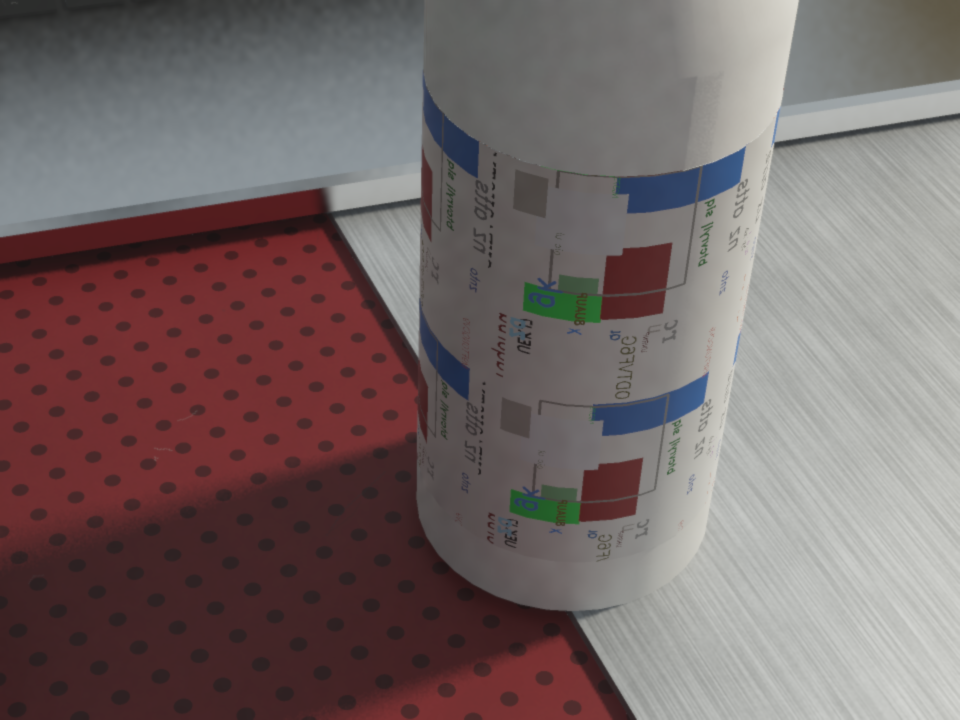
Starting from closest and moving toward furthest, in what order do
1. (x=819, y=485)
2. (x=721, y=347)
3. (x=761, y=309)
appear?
1. (x=721, y=347)
2. (x=819, y=485)
3. (x=761, y=309)

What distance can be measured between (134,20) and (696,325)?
0.245m

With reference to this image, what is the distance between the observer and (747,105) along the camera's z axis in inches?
11.52

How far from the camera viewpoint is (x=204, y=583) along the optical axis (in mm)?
371

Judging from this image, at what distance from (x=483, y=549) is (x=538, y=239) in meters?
0.083

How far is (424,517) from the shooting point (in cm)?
37.7

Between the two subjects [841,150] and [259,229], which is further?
[841,150]

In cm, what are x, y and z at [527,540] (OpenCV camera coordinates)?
(0.9, 3.6, 35.2)

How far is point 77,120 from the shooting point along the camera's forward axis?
466 mm

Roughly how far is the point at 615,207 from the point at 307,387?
0.456ft

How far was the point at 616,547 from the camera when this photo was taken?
13.92 inches

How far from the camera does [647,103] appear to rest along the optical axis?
0.926ft

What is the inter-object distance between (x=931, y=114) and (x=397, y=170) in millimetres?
154

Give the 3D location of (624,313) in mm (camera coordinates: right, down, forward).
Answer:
(25, -8, 312)

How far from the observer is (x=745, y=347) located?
42.7cm

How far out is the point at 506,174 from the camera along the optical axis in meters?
0.297

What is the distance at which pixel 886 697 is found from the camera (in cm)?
35.1

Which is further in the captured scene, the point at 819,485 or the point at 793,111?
the point at 793,111

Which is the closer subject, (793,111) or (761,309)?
(761,309)

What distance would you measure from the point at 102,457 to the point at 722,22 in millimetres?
184

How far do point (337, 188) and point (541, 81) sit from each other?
17.7 cm

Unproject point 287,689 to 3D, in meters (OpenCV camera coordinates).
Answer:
(-0.038, 0.065, 0.351)

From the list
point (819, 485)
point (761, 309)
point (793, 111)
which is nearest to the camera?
point (819, 485)
